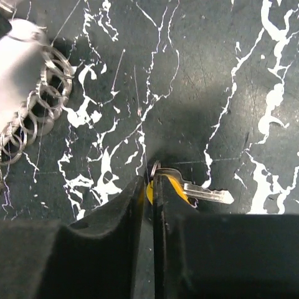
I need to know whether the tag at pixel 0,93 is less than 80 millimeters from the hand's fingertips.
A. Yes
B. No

B. No

